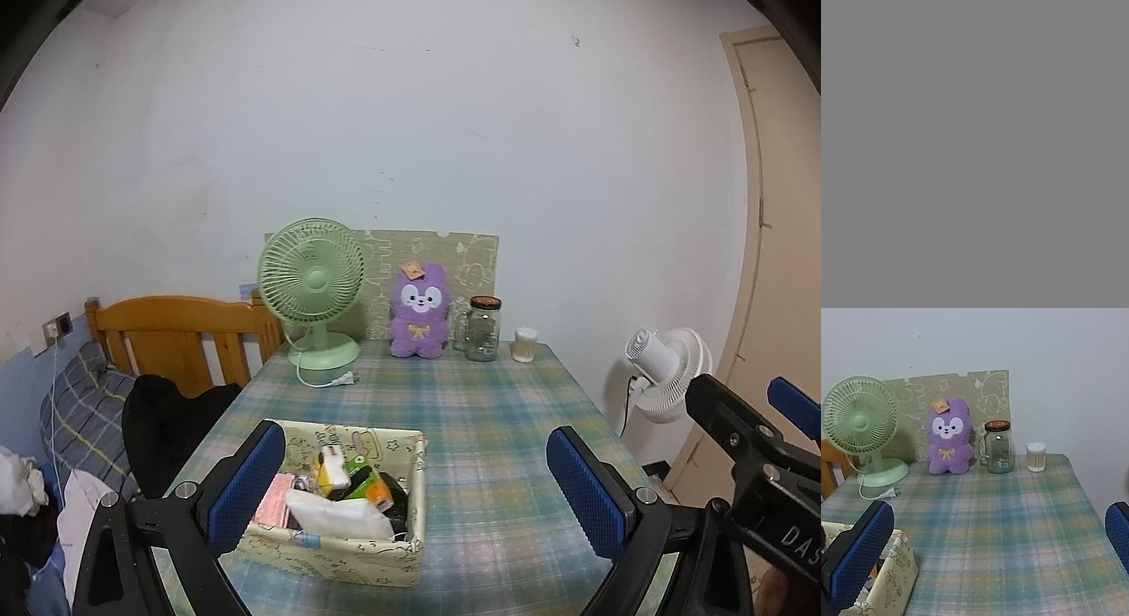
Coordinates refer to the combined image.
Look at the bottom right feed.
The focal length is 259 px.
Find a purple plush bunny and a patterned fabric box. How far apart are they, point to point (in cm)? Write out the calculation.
Purple plush bunny: at (951, 444), depth ~ 72.5 cm
Patterned fabric box: at (892, 582), depth ~ 28.4 cm
Gap across the image ~ 16.7 cm
Depth gap = 72.5 - 28.4 = 44.1 cm
Distance = sqrt(gap across the image**2 + depth gap**2) = sqrt(16.7**2 + 44.1**2) = 47.2 cm
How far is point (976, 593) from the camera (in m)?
0.34
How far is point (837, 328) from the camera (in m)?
0.70
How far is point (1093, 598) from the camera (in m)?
0.31
